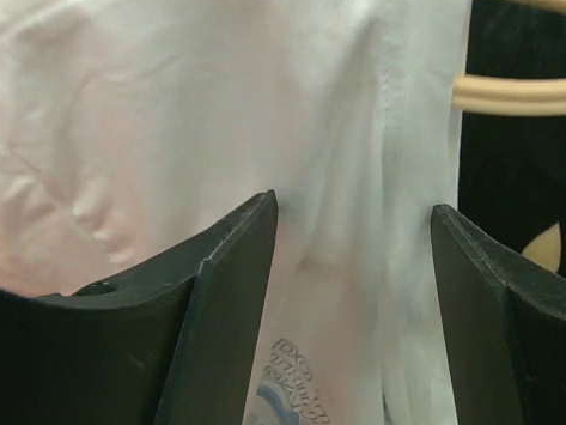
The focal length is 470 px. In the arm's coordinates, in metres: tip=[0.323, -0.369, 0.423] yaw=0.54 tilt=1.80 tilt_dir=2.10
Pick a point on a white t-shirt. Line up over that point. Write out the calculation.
White t-shirt: at (162, 83)
Going straight down, the gripper lands at: (352, 210)
Offset right in the picture ≈ -0.053 m
Offset up in the picture ≈ 0.009 m
Picture right, in the arm's axes = (cos(yaw), sin(yaw)) = (cos(0.54), sin(0.54)) = (0.858, 0.514)
Picture up, in the arm's axes = (-sin(yaw), cos(yaw)) = (-0.514, 0.858)
Move = offset right × picture right + offset up × picture up = -0.053 × (0.858, 0.514) + 0.009 × (-0.514, 0.858) = (-0.050, -0.020) m
New position = tip + move = (0.323, -0.369) + (-0.050, -0.020) = (0.273, -0.389) m
Distance to move = √((-0.050)² + (-0.020)²) = 0.054 m
Lined up already (within 0.02 m)? 0.054 ≥ 0.02, so no
